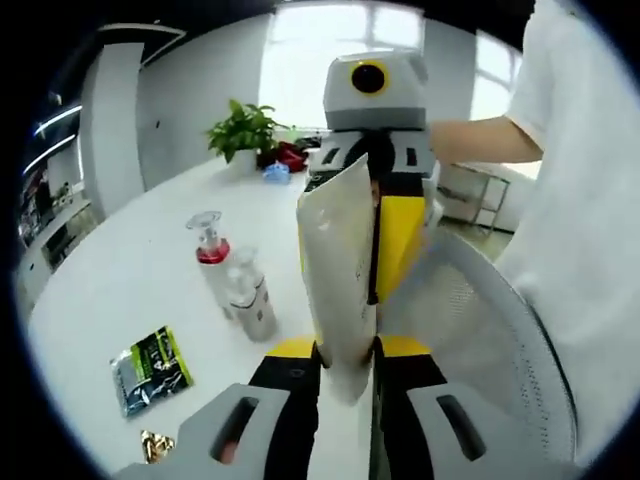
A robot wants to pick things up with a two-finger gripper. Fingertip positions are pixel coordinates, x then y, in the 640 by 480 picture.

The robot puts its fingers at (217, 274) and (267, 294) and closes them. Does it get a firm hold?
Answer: No

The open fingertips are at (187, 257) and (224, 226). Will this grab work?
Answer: Yes

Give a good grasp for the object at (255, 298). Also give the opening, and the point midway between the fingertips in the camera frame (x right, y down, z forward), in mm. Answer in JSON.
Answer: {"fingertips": [[189, 261], [225, 225]], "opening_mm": 77, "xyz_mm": [-152, -6, 212]}

